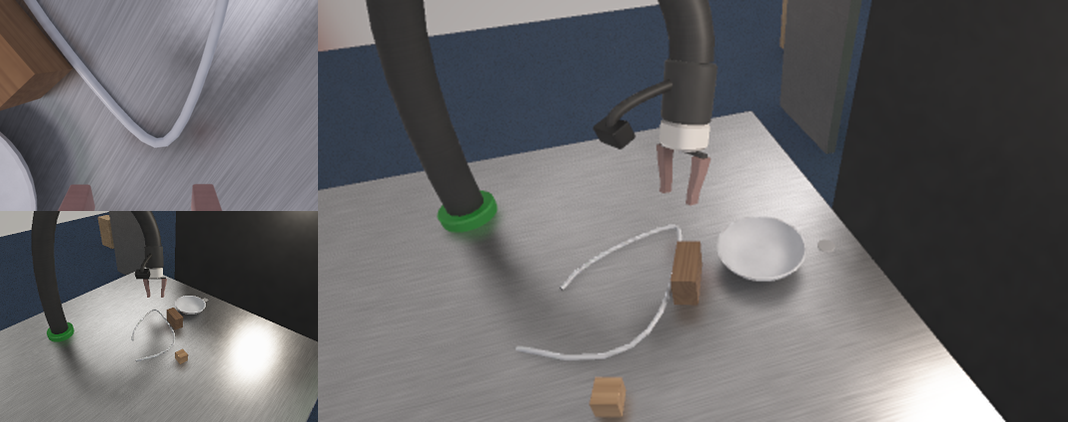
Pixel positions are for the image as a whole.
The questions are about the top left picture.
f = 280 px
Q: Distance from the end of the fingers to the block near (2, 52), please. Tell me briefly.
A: 9.7 centimeters, roughly.
